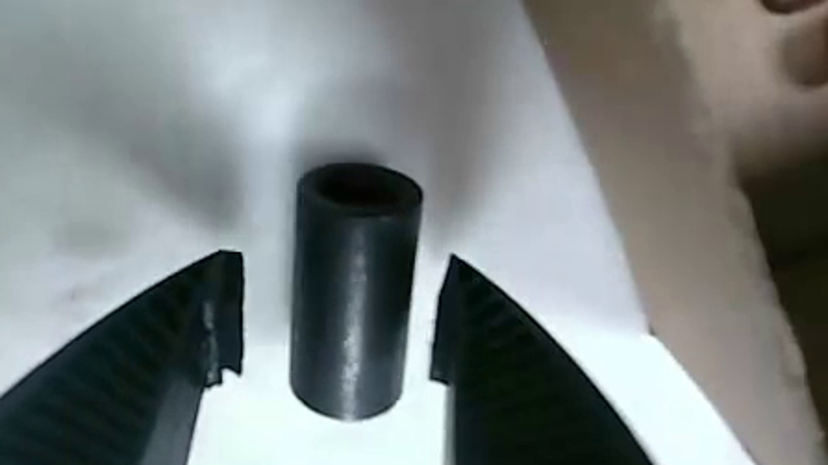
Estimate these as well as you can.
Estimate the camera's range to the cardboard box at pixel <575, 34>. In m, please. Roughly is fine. 0.09 m
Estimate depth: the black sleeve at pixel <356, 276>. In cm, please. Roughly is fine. 11 cm
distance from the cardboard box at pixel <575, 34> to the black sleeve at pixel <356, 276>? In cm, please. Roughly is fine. 4 cm
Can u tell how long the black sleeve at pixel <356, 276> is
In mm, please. 36 mm
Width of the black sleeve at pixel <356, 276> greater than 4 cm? no
